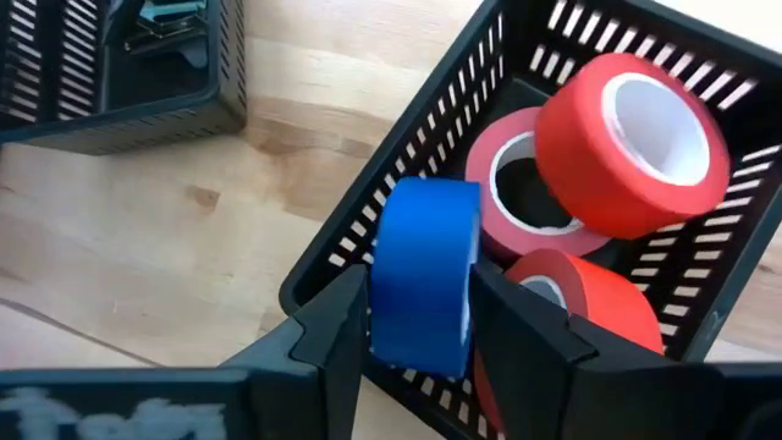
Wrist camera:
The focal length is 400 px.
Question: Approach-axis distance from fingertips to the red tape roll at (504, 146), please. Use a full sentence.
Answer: Moving straight along its axis, the tool tip reaches the level of the red tape roll at (504, 146) after 0.063 meters.

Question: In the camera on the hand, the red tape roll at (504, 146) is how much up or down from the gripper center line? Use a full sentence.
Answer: On the wrist cam picture, the red tape roll at (504, 146) is away from where the fingers aim, vertically, by 0.027 meters up.

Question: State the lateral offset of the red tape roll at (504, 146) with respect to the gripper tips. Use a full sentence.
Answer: Centering the tool tip on the red tape roll at (504, 146) calls for a sideways translation of 0.035 meters to the right.

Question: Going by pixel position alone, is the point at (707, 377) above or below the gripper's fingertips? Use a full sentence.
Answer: The point at (707, 377) appears below the gripper's fingertips in the shot.

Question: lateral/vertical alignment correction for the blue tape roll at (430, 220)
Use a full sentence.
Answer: Before approaching the blue tape roll at (430, 220), the arm must first move 0.000 meters to the right and 0.019 meters up.

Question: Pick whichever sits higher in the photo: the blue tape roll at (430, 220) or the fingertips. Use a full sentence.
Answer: In the photo, the blue tape roll at (430, 220) appears higher than the fingertips.

